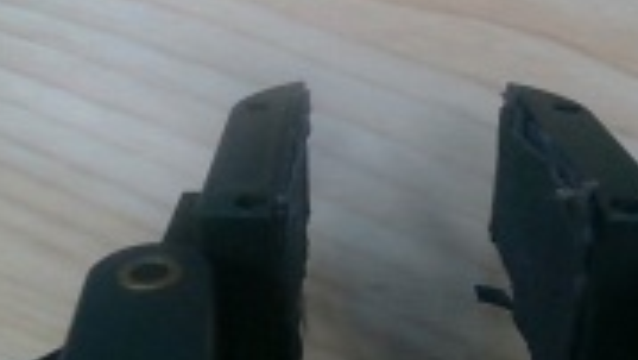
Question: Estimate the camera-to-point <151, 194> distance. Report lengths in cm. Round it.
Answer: About 13cm.

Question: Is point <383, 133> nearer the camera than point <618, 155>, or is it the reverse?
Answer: Point <618, 155>.

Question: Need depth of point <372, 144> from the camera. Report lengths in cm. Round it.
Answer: About 13cm.

